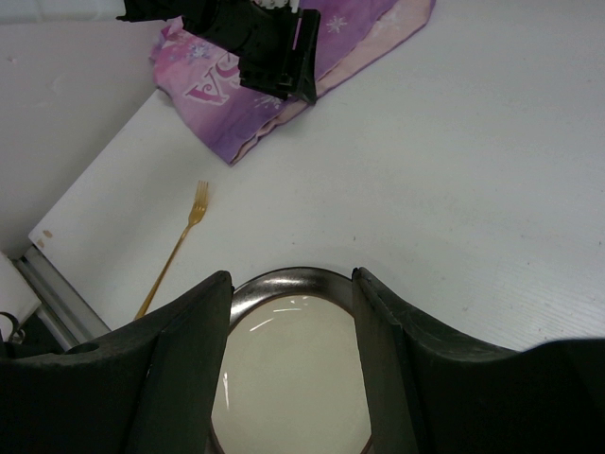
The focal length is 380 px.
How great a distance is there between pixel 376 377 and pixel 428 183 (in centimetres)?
33.2

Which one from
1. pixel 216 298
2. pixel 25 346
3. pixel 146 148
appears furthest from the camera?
pixel 146 148

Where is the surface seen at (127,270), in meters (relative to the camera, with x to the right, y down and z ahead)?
(-0.245, 0.056, 0.515)

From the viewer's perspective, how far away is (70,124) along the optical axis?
2.090 ft

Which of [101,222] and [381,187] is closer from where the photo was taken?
[381,187]

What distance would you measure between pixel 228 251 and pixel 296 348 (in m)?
0.16

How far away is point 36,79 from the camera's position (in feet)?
1.90

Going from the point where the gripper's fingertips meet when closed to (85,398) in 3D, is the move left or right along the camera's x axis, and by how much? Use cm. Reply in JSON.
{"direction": "left", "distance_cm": 2.5}

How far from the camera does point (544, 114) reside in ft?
1.29

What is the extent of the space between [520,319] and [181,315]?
30.2 centimetres

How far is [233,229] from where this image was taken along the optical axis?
1.578 ft

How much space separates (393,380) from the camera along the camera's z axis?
80 mm

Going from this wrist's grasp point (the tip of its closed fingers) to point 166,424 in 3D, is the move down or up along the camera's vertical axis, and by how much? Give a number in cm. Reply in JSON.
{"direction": "down", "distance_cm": 2.2}

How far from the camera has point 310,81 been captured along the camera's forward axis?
47.6cm

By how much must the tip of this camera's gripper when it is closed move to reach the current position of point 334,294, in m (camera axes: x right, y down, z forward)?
(0.035, 0.044, 0.218)

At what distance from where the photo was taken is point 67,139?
2.110 ft

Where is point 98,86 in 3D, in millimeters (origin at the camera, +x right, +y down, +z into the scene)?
(-360, -251, 648)

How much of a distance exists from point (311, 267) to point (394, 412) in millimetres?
332

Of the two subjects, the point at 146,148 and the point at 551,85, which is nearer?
the point at 551,85

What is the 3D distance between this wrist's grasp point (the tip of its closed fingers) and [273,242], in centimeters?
30.0

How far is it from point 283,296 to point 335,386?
0.10 m

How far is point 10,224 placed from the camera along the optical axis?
627mm

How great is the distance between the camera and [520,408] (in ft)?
0.13

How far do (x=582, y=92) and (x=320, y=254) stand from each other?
1.069ft

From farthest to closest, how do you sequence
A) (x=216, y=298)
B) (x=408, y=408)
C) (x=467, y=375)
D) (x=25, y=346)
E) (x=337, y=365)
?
(x=25, y=346) > (x=337, y=365) > (x=216, y=298) > (x=408, y=408) > (x=467, y=375)

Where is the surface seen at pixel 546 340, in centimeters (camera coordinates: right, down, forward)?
(19.4, 8.8, 29.5)
